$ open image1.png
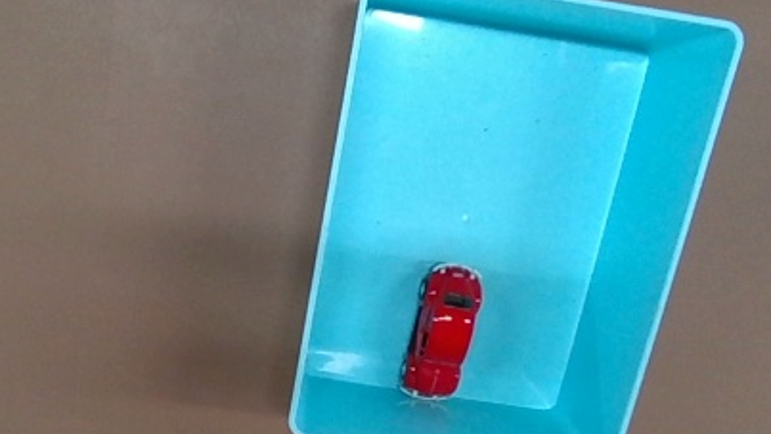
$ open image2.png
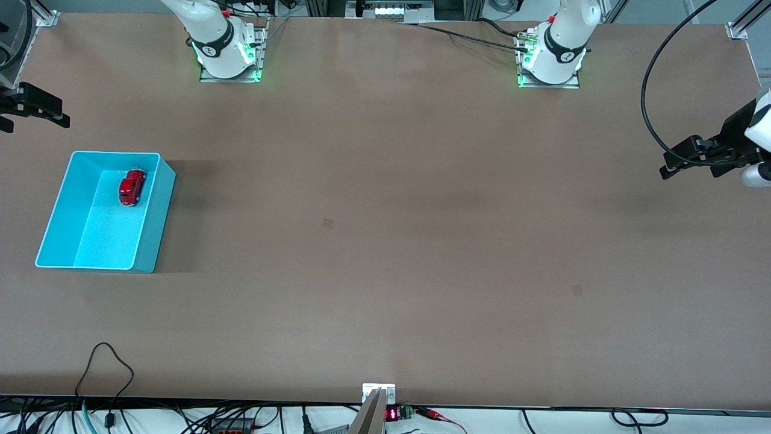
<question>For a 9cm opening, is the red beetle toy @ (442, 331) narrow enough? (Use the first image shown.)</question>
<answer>yep</answer>
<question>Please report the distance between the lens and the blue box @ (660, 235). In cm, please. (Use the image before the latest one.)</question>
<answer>51.2cm</answer>
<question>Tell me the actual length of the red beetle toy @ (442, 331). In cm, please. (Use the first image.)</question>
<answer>10.8cm</answer>
